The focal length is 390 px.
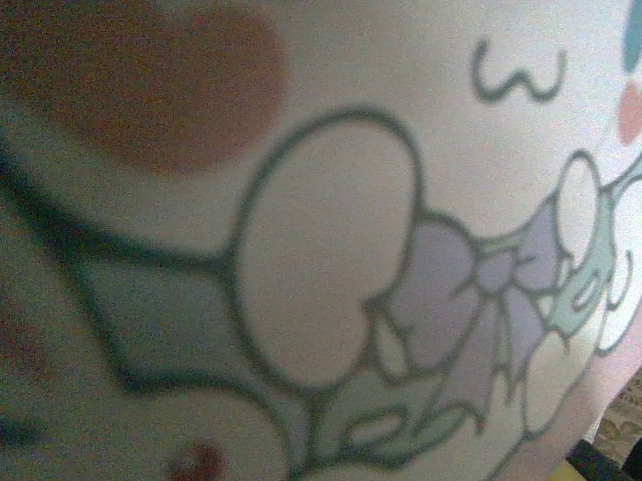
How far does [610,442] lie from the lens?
48.2cm
